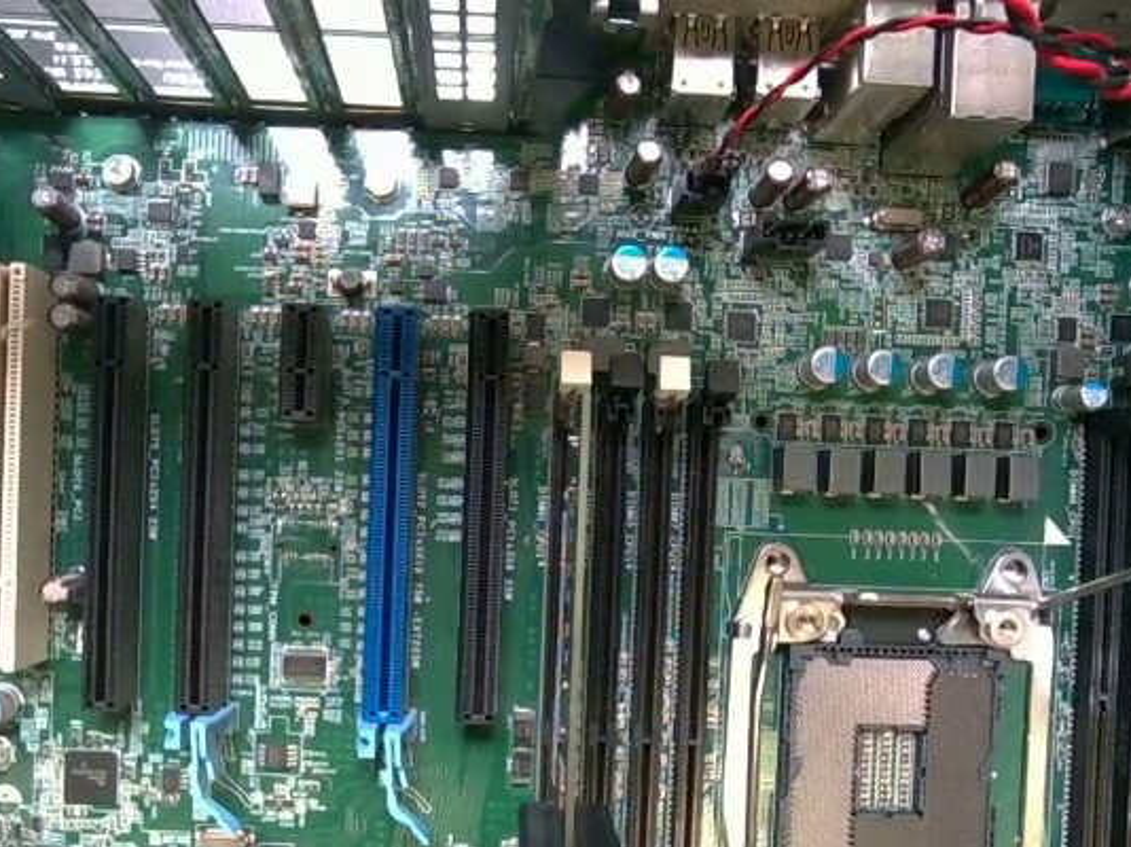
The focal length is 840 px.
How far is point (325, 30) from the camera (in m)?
0.15
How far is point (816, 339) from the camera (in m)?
0.19
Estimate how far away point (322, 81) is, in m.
0.17
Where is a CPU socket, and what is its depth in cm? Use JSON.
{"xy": [884, 765], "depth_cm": 19.3}
